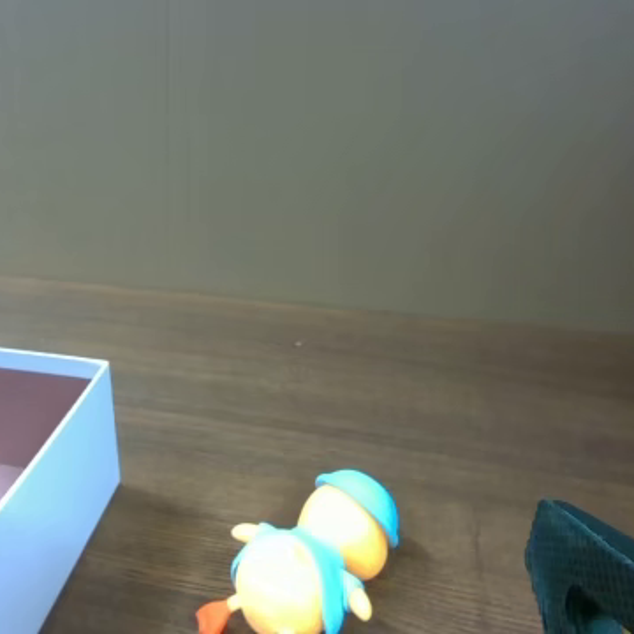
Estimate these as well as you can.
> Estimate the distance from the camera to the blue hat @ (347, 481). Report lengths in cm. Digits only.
31.2
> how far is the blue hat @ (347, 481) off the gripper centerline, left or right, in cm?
right: 5.2
